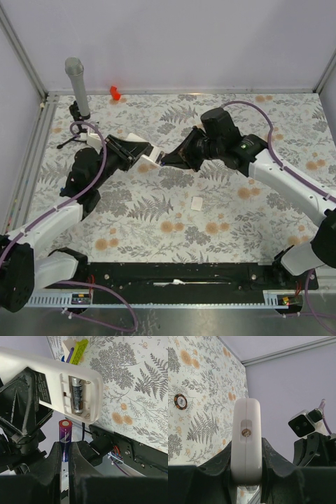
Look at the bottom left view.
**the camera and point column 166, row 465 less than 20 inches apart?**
yes

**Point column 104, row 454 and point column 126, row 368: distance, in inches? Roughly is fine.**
around 11 inches

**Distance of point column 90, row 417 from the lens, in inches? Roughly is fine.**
around 6 inches

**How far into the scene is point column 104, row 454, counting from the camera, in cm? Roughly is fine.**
around 53 centimeters

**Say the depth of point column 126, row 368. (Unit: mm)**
around 367 millimeters

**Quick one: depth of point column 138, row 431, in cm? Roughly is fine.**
around 43 centimeters

